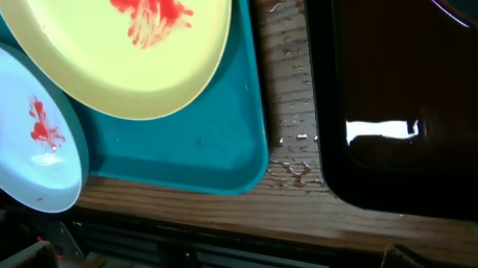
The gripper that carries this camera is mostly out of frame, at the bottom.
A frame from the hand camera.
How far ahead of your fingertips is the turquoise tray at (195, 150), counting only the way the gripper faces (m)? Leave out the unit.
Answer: 0.172
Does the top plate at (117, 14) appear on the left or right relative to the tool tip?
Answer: left
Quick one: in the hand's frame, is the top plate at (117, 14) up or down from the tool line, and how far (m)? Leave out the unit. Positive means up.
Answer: 0.052
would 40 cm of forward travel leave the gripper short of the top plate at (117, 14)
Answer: no
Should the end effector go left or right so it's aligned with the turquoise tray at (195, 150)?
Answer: left
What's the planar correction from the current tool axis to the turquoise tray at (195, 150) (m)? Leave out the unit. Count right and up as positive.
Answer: [-0.019, -0.052]
